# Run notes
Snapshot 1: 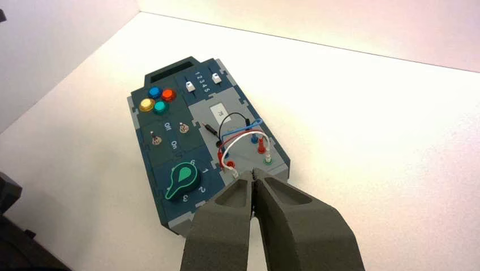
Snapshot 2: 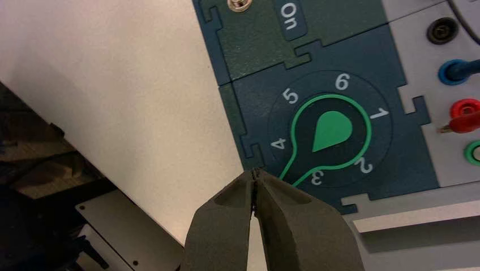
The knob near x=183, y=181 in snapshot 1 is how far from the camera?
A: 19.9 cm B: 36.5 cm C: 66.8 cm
B
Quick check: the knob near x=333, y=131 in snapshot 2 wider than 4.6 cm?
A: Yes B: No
B
